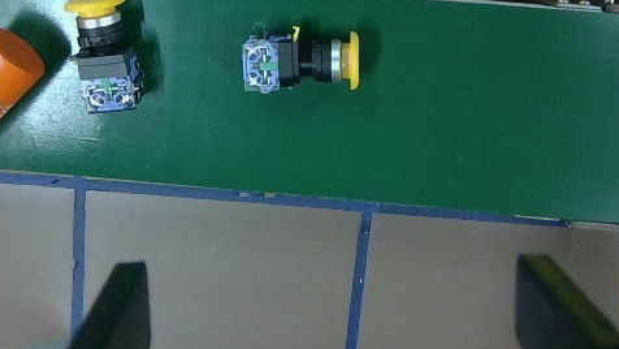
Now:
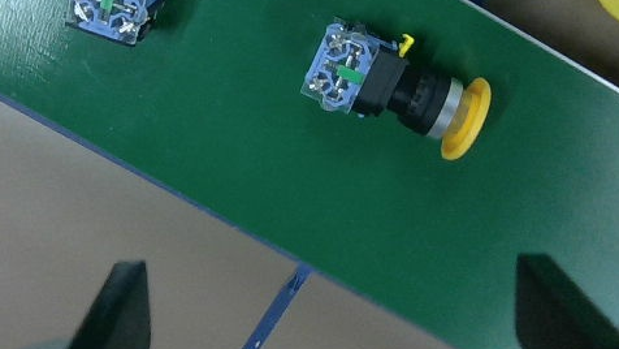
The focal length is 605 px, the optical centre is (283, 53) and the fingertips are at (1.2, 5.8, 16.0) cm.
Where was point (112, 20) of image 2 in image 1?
[115, 98]
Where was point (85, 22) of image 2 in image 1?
[100, 107]
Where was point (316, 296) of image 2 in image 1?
[383, 229]
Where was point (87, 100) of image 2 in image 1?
[125, 155]
